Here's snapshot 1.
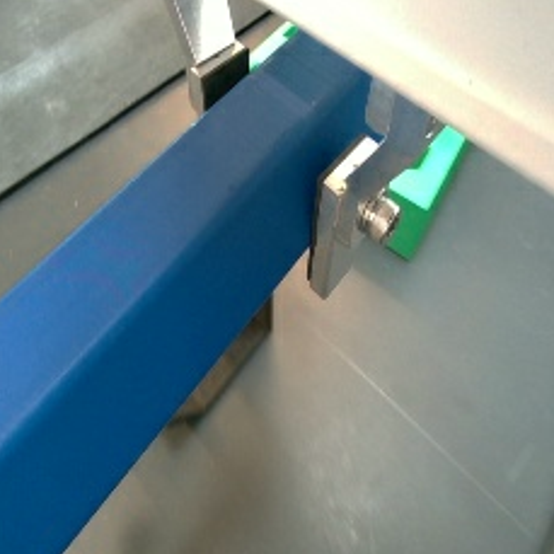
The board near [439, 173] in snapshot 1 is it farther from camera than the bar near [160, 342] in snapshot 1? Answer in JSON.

{"answer": true}

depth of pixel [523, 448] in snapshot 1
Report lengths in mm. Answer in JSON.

{"answer_mm": 271}

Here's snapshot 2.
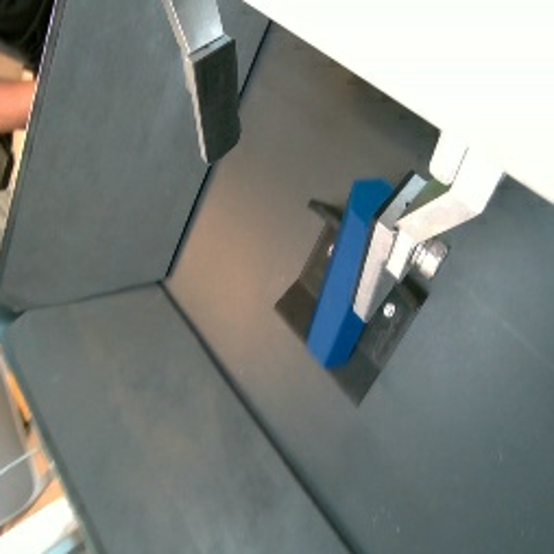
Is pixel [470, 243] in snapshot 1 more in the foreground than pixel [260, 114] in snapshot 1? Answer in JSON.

{"answer": false}

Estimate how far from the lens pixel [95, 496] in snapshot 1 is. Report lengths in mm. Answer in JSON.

{"answer_mm": 92}

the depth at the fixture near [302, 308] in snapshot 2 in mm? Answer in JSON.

{"answer_mm": 383}

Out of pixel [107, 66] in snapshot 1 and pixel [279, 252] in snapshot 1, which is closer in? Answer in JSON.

{"answer": "pixel [279, 252] in snapshot 1"}

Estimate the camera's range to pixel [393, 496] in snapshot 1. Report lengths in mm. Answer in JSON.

{"answer_mm": 254}

